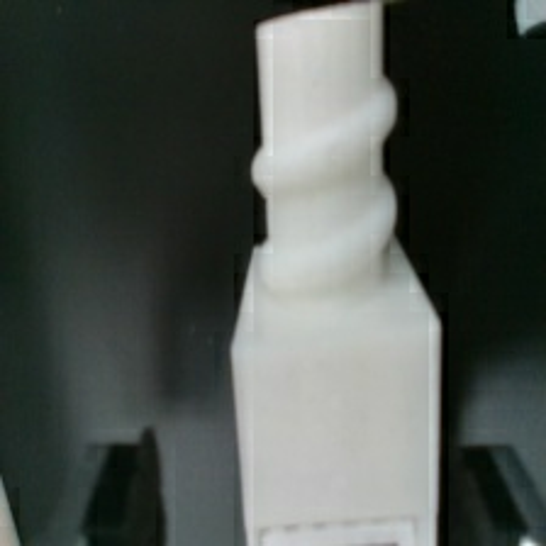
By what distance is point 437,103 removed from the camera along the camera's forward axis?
81mm

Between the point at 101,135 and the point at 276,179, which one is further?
the point at 101,135

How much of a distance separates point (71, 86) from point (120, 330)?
33 mm

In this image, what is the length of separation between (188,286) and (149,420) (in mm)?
23

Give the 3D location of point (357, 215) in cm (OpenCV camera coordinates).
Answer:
(1.3, -0.5, 6.2)

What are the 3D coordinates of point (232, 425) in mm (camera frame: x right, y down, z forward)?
(-11, 22, 96)

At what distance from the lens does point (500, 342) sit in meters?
0.09

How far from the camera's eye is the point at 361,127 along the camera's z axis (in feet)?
0.20

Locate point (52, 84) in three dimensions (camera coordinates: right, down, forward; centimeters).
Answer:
(-4.9, -2.3, 8.4)

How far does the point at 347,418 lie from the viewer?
60 millimetres

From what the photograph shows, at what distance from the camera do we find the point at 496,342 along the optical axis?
0.09m

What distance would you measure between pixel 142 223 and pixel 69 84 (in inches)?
0.88

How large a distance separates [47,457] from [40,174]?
0.138ft

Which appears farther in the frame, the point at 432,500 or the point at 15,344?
the point at 15,344

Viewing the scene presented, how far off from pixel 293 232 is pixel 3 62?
70mm

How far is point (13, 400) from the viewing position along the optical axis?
9.8 centimetres

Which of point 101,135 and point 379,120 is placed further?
point 101,135

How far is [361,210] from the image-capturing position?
62mm

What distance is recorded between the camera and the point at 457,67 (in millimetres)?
79

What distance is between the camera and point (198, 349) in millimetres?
93

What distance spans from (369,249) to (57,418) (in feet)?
0.27
